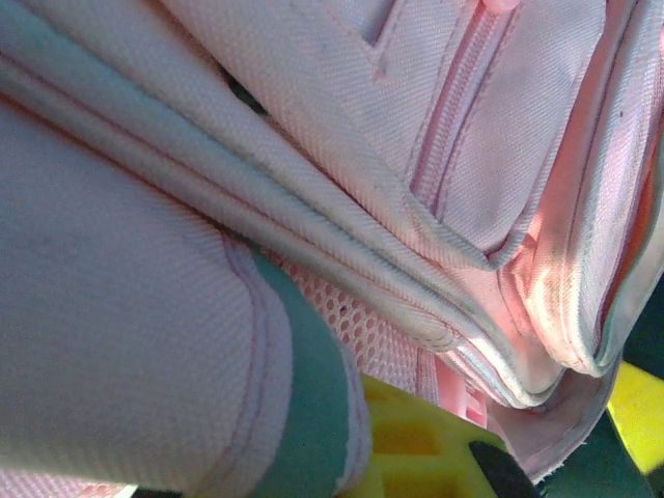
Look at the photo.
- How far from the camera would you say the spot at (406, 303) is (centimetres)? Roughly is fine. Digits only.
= 10
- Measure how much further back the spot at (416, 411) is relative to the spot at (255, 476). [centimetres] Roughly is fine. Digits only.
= 2
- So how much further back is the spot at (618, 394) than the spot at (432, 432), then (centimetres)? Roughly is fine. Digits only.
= 17
